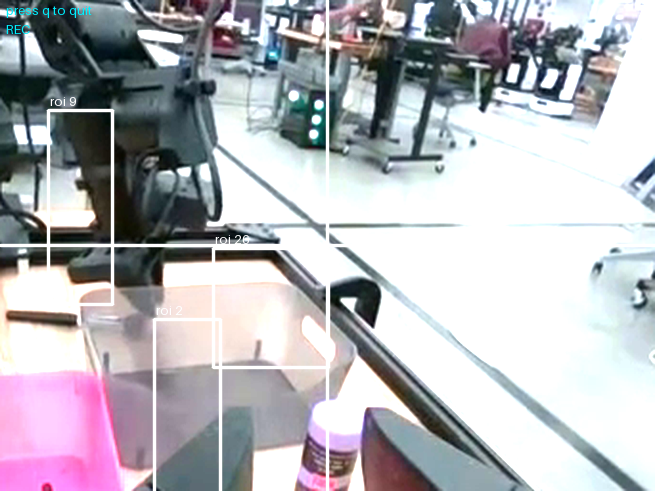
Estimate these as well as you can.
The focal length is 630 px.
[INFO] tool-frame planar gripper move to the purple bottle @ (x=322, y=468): 0.032 m to the right / 0.156 m down
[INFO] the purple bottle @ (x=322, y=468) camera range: 0.372 m
